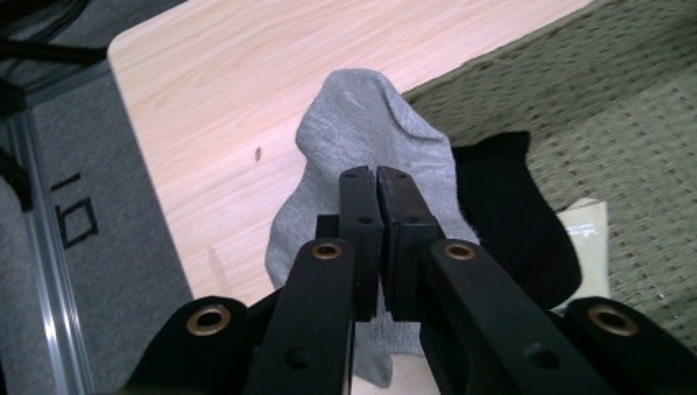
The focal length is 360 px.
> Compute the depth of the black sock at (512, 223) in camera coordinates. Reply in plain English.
Looks like 28.9cm.
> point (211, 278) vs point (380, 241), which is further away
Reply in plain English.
Point (211, 278) is more distant.
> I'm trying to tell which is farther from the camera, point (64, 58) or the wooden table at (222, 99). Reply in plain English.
Point (64, 58) is more distant.
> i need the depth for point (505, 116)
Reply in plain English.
The depth is 34.0cm.
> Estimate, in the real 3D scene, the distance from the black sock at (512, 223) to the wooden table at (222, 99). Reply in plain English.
They're about 30.8cm apart.
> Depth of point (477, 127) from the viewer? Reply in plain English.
I'd estimate 34.0cm.
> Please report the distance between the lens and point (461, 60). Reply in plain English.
It's 36.8cm away.
